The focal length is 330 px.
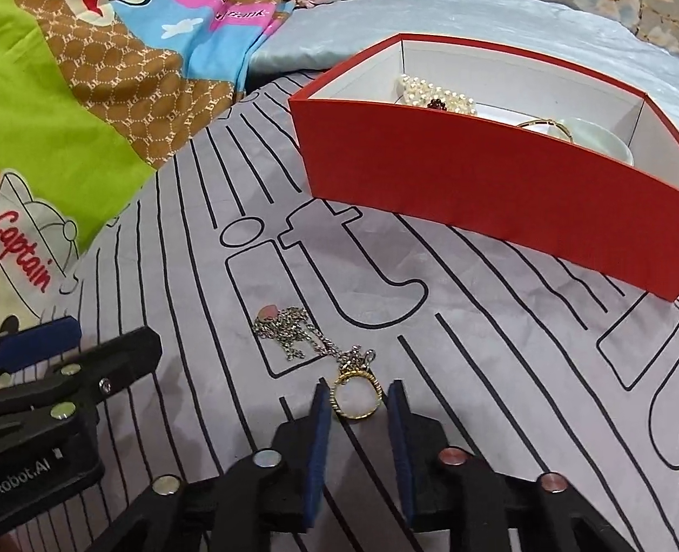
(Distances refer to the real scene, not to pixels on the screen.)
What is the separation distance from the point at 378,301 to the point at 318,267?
3.6 centimetres

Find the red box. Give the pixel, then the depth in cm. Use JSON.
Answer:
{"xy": [493, 193], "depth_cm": 14.0}

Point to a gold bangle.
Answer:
(548, 122)

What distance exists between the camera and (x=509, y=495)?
5.9 cm

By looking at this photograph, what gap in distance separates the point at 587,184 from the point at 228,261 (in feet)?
0.59

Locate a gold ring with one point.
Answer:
(356, 395)

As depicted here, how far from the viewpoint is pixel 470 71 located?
0.794ft

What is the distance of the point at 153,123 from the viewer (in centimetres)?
34.9

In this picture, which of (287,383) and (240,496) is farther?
(287,383)

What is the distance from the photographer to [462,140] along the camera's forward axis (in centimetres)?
12.7

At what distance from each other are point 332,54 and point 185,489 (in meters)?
0.40

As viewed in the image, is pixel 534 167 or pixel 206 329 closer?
pixel 534 167

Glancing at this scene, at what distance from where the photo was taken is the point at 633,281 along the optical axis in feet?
0.41

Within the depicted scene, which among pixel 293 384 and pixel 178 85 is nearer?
pixel 293 384

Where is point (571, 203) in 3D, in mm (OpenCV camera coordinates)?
(101, -35, 120)

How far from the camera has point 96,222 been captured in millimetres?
259

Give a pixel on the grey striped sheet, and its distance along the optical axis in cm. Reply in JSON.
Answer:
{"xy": [520, 382], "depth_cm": 11.5}

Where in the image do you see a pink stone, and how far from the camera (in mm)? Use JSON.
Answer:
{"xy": [268, 312], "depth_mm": 154}

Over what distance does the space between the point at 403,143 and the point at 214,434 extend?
5.95 inches

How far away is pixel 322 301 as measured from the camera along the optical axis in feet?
0.50

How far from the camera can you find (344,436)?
116mm

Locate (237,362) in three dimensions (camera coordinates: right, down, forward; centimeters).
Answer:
(-4.6, 3.7, 14.1)
